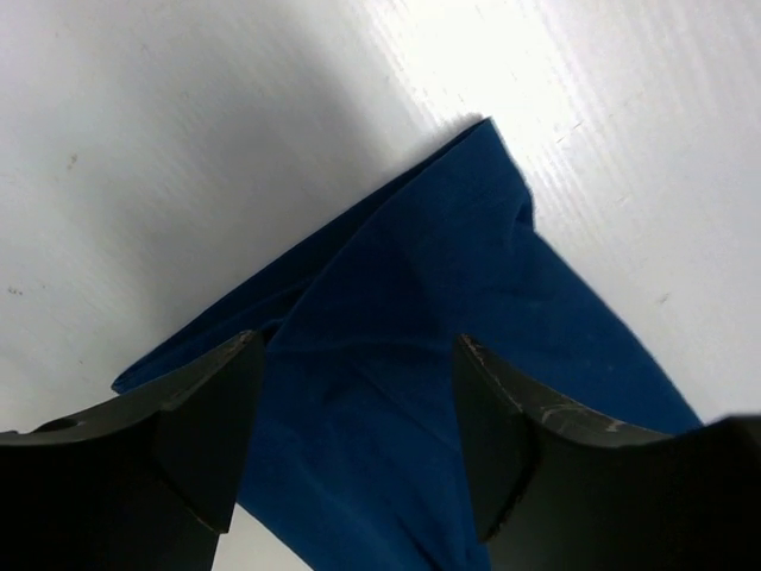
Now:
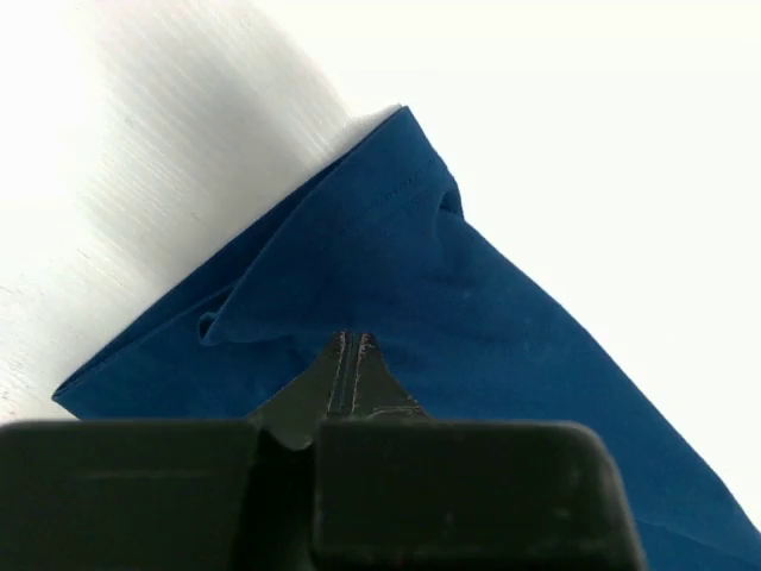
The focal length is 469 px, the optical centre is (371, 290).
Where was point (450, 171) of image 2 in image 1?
moved
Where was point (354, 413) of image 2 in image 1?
on the gripper
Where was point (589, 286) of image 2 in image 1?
[683, 297]
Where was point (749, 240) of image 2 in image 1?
out of view
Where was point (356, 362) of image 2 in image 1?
on the gripper
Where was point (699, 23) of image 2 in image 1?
out of view
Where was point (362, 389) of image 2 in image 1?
on the gripper
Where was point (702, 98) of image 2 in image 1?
out of view
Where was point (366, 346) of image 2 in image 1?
on the gripper
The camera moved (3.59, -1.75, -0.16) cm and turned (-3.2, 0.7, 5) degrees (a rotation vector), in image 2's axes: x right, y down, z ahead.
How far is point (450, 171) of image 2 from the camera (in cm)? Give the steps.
In image 1: it moved, so can't triangulate
Depth by eye ~ 16.8 cm
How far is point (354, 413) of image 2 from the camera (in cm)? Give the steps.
In image 1: it moves with the camera, so can't triangulate
Depth by eye ~ 8.3 cm
